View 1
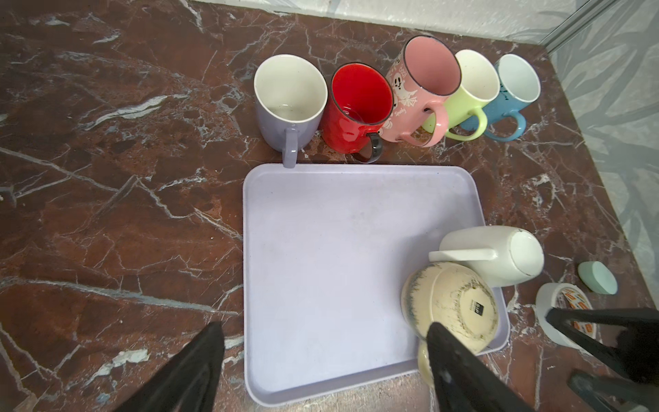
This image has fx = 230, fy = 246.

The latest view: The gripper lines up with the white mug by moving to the right.
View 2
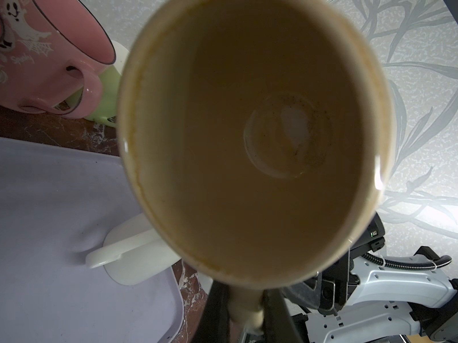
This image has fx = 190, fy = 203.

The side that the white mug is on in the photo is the left.
